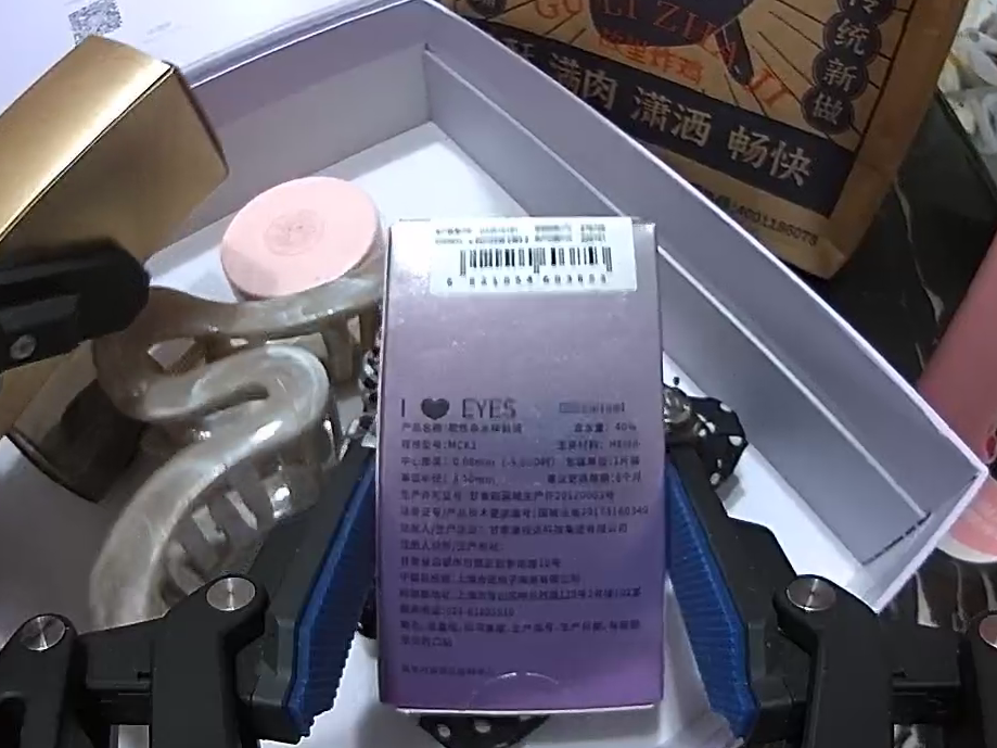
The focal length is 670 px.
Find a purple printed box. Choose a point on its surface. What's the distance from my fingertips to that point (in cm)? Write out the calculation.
Where the fingertips would meet: at (527, 470), depth ~ 12.9 cm
Purple printed box: at (520, 395), depth ~ 11.1 cm
Ahead = object depth - fingertip depth = 11.1 - 12.9 = -1.8 cm
Right of the fingertips ~ -0.1 cm
Down from the fingertips ~ -1.8 cm
Total distance = sqrt(ahead**2 + right**2 + down**2) = sqrt((-1.8)**2 + (-0.1)**2 + (-1.8)**2) = 2.5 cm
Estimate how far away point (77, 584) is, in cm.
13.9
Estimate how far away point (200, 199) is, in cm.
14.6
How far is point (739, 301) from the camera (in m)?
0.147
